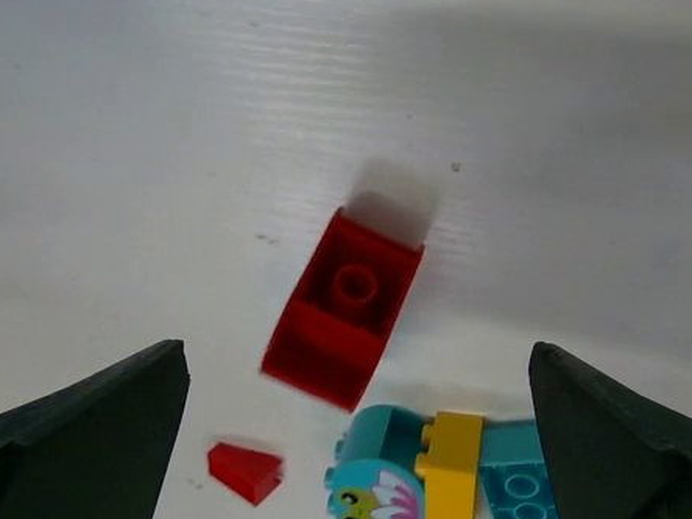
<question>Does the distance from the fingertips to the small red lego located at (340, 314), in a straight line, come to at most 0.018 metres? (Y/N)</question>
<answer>N</answer>
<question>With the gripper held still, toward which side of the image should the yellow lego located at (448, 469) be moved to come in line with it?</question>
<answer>left</answer>
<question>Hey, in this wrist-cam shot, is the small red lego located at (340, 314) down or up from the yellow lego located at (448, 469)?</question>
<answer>up</answer>
